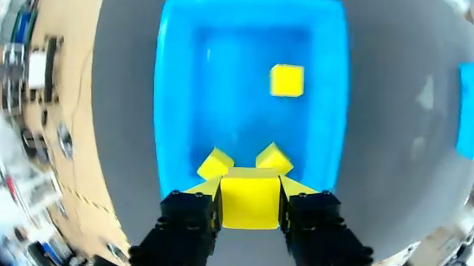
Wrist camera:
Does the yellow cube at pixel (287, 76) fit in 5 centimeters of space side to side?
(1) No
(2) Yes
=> 2
